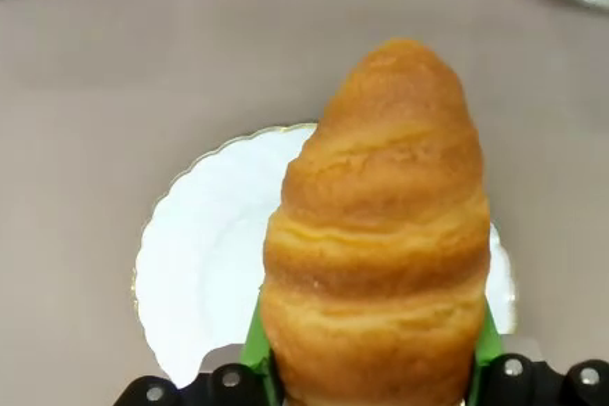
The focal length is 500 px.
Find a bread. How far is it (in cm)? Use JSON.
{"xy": [378, 251], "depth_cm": 10.4}
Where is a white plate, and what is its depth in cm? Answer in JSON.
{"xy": [200, 259], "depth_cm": 27.7}
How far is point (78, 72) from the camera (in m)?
0.264
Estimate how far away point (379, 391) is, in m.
0.106
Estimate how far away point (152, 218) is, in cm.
26.8
